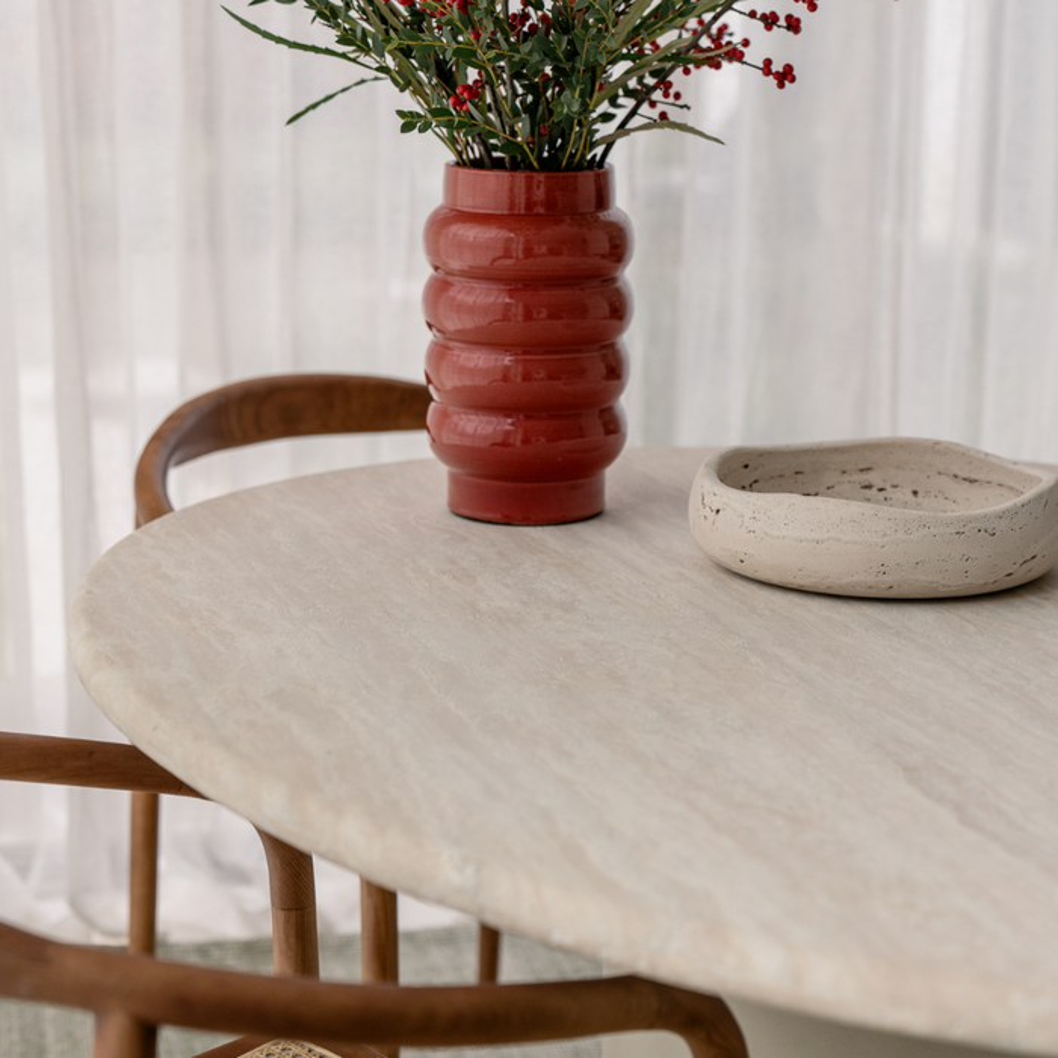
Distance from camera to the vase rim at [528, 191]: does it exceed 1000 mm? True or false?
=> true
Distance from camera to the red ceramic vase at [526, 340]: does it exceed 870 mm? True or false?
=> true
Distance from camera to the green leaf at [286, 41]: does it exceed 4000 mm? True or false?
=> false
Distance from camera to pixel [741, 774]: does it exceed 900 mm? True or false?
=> true
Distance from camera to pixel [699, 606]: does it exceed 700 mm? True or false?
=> true
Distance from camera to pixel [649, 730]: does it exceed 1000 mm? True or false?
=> true
